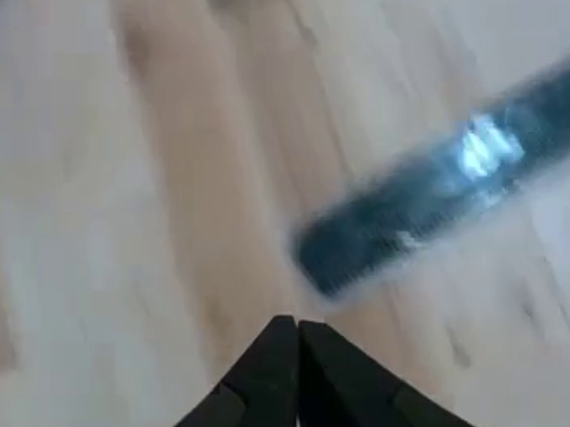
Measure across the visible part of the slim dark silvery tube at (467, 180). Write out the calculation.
Real size ~ 3.1 cm
Opposite edges: (442, 139), (486, 211)
Apparent size = sqrt((486 - 442)**2 + (211 - 139)**2) = 84 px
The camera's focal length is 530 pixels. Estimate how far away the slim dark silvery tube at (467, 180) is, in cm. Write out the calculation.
Depth = focal length * real size / apparent size = 530 * 3.1 / 84 = 19.6 cm
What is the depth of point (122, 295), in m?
0.231
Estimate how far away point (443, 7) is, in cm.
20.0
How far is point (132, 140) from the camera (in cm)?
23.5
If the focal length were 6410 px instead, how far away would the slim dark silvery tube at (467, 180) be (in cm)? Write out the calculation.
Depth = focal length * real size / apparent size = 6410 * 3.1 / 84 = 236.6 cm
